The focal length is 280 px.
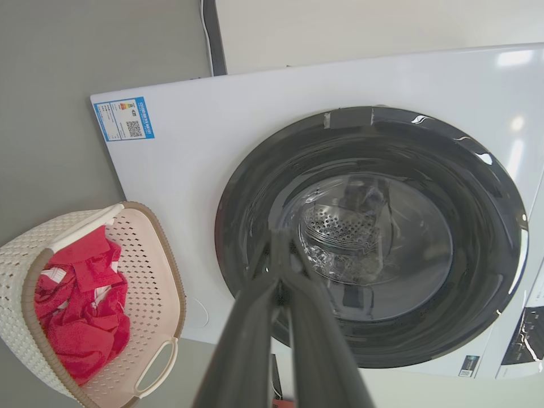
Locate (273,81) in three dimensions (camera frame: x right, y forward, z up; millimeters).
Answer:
(3, 425, 181)

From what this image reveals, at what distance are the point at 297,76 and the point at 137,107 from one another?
274 millimetres

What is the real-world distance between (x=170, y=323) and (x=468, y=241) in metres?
0.544

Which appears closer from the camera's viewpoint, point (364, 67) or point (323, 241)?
point (364, 67)

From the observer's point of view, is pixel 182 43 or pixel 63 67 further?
pixel 182 43

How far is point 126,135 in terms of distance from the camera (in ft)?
1.690

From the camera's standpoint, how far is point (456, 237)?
0.428 meters

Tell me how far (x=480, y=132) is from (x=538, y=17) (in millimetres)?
364

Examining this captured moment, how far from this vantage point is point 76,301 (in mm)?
454

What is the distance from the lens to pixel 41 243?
0.344 metres

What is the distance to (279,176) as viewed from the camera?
1.547ft

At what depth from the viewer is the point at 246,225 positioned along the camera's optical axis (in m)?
0.512

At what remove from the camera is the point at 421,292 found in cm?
49.1

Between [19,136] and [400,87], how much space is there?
55.3 cm

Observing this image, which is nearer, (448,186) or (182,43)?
(448,186)

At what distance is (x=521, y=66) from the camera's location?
344 millimetres

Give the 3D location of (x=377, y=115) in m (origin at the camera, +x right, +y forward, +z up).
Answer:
(0.148, 0.392, 0.124)

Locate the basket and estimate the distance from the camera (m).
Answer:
[6,267], 0.330 m
